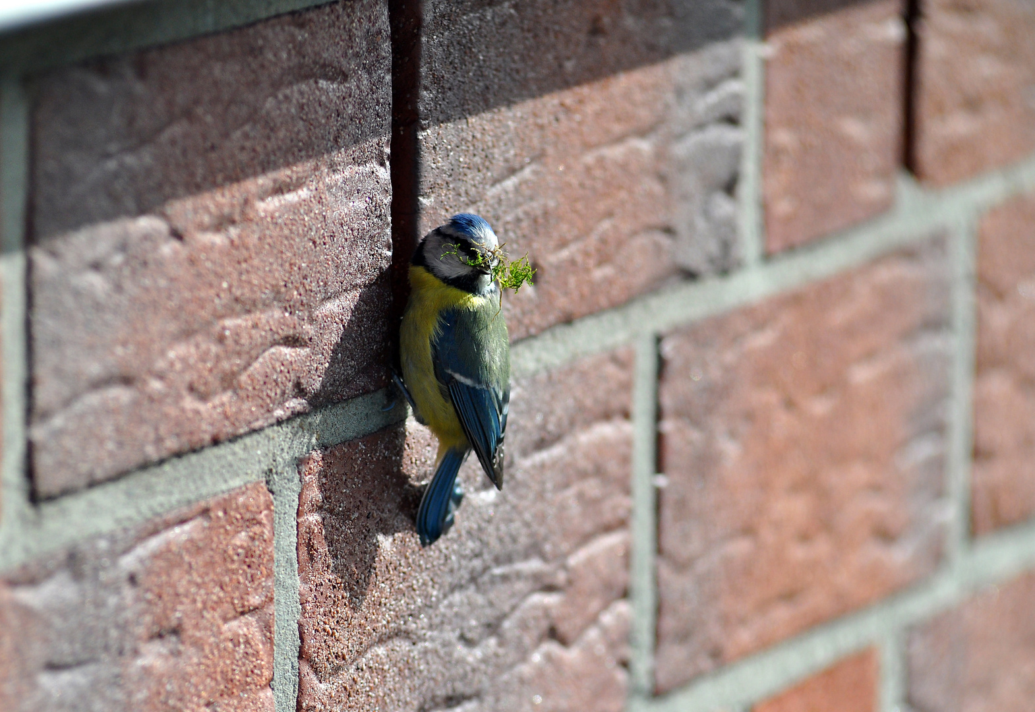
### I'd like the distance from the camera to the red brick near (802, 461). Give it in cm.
about 62.7 cm

